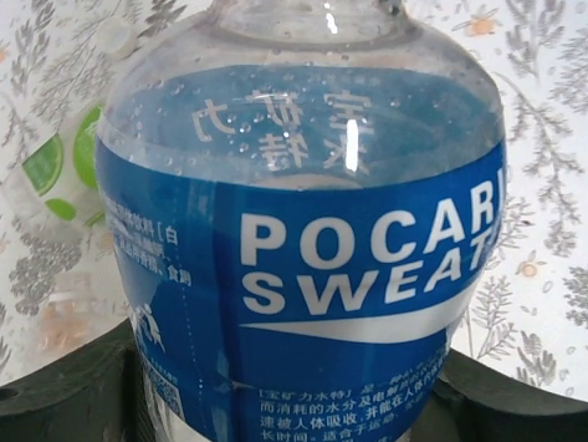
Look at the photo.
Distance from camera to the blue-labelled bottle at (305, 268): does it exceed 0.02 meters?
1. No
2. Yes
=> 2.
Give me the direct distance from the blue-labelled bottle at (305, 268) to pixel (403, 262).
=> 1.1 centimeters.
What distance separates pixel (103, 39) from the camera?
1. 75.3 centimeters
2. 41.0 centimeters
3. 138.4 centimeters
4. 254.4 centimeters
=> 2.
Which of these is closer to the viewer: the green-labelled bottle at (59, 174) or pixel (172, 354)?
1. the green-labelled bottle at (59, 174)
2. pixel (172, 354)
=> 2.
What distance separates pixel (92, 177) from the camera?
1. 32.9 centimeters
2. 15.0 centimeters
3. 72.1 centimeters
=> 1.
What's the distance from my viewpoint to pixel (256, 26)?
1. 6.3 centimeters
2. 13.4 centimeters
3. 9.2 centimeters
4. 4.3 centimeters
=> 1.
